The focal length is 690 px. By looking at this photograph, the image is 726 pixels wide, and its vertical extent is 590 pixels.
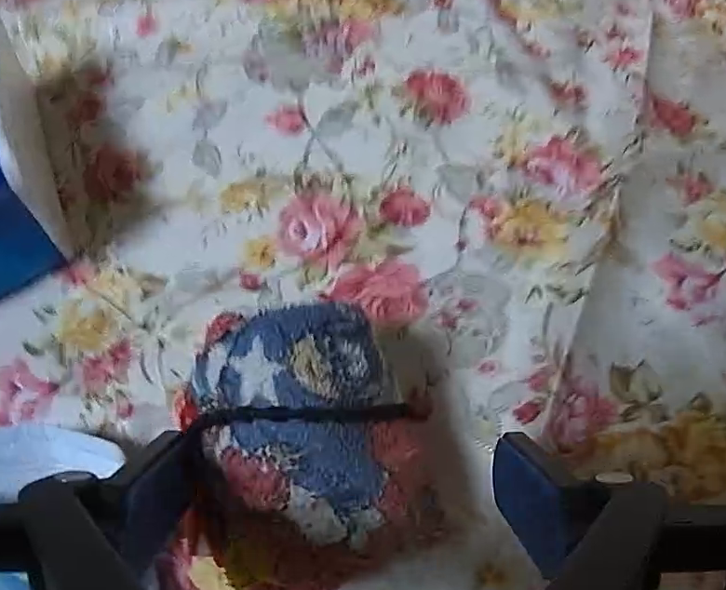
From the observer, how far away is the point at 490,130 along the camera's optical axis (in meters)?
0.234

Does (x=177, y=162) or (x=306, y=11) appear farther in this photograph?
(x=306, y=11)

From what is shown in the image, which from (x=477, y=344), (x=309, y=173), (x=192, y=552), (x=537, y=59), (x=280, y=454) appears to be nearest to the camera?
(x=280, y=454)

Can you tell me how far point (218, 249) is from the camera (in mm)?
210

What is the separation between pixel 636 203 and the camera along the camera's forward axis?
21.7cm

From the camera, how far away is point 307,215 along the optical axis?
21.5 centimetres

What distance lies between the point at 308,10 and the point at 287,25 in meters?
0.013

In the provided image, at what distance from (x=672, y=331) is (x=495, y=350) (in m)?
0.057

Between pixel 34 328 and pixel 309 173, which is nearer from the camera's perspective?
pixel 34 328

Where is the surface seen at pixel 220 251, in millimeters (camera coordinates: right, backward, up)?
(-44, -210, 13)

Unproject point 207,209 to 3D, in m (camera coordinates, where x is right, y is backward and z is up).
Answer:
(-0.050, -0.217, 0.027)

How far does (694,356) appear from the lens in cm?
19.3

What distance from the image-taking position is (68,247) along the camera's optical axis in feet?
0.669

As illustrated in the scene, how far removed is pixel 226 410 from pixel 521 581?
8.6cm

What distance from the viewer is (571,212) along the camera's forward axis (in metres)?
0.213

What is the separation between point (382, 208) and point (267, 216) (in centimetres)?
3.6

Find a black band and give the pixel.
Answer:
(302,415)

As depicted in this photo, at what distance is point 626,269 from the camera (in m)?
0.206
